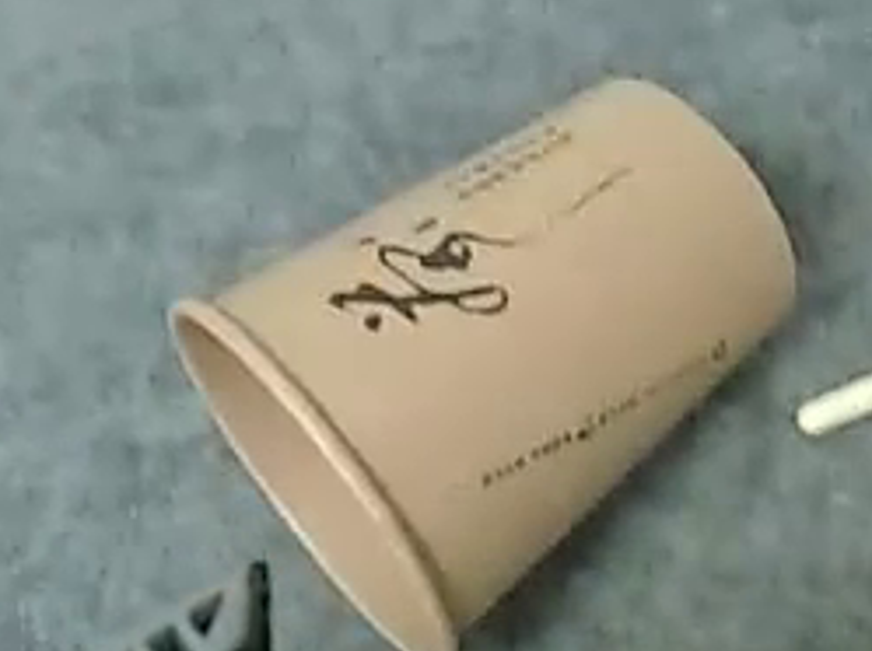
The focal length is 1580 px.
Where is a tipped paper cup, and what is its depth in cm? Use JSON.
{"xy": [492, 358], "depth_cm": 24.2}
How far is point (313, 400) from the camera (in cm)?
23.0
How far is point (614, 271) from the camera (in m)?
0.250
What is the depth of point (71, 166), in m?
0.371
